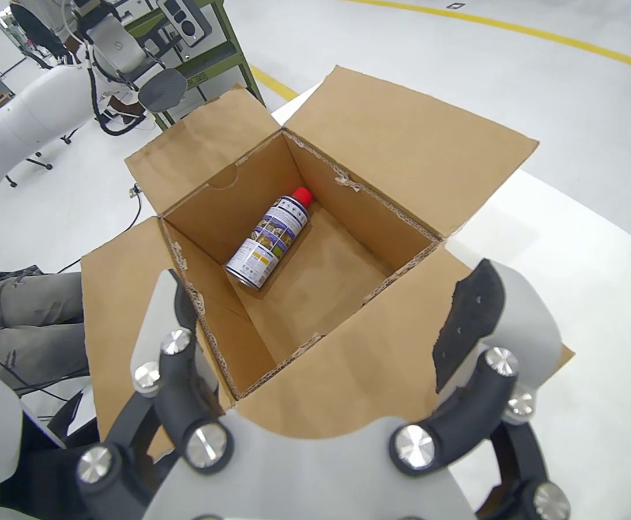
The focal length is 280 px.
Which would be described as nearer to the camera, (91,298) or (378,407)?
(378,407)

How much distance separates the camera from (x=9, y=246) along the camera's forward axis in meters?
2.00

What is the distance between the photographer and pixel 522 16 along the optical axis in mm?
1911

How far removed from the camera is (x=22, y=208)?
228.8 centimetres

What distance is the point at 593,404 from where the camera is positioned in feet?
0.89

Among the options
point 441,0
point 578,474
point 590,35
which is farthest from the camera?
point 441,0

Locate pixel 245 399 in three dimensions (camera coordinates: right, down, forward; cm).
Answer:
(-6.2, 12.0, 23.2)

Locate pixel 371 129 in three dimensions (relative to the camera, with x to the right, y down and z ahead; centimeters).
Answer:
(6.3, -15.6, 33.0)

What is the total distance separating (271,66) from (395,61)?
45.34 inches

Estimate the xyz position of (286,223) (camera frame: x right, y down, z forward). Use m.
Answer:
(-0.053, -0.056, 0.451)

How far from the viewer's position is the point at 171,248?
14.34 inches

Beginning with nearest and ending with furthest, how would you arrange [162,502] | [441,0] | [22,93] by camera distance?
[162,502]
[22,93]
[441,0]

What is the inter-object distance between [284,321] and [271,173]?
24.1 centimetres

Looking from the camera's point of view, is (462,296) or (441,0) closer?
(462,296)

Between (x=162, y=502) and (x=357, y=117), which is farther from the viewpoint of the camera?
(x=357, y=117)

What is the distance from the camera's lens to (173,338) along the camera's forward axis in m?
0.08

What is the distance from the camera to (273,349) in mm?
411

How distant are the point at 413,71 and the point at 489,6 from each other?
115.0cm

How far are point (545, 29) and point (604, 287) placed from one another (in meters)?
2.54

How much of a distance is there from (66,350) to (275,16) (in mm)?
4221

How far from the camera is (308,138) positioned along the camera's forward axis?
0.38m

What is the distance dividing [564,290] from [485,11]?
9.634 ft

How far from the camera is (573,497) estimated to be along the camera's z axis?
0.24 metres
